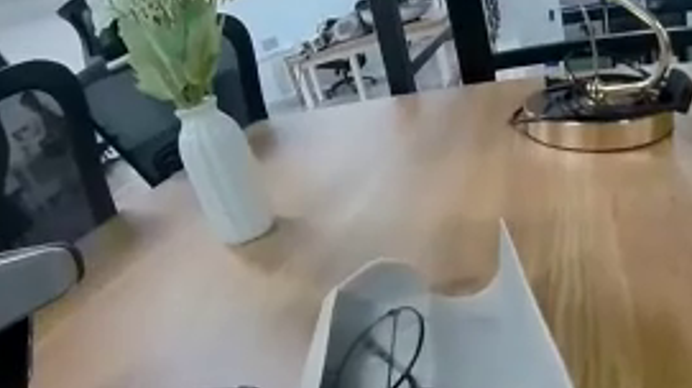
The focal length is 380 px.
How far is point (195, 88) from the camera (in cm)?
29.6
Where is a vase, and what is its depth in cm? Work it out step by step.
Location: (218, 154)
Edges: (192, 182), (255, 158)
Size in pixels = sqrt((255 - 192)^2 + (182 - 158)^2) = 67 px
Physical size ≈ 5.8 cm
Distance = focal length * physical size / size in pixels = 380 * 5.8 / 67 = 32.9 cm
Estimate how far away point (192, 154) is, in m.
0.312
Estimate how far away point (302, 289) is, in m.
0.258
